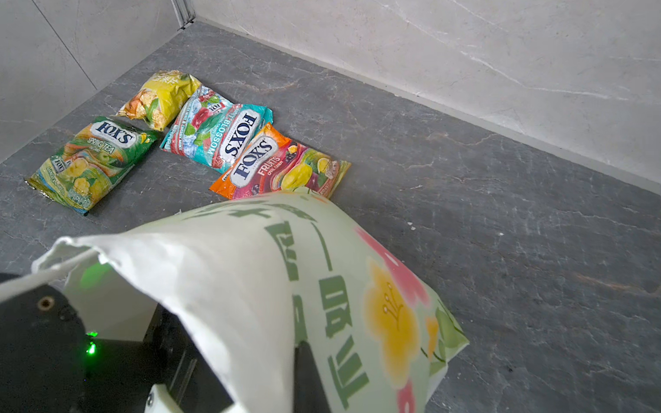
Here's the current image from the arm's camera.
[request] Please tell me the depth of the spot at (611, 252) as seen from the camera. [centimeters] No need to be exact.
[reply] 39 cm.
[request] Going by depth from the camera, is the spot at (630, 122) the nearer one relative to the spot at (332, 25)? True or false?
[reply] True.
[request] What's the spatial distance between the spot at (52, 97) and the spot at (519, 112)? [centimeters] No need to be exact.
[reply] 86 cm.
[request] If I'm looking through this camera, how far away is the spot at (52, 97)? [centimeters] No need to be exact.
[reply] 53 cm.
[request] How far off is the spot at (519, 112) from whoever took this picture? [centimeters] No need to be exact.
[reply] 47 cm.
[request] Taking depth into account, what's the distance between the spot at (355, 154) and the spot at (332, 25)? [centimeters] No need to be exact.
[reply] 24 cm.
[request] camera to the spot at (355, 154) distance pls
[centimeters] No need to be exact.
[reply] 45 cm.
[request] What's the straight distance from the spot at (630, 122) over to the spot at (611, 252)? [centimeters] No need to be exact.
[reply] 16 cm.
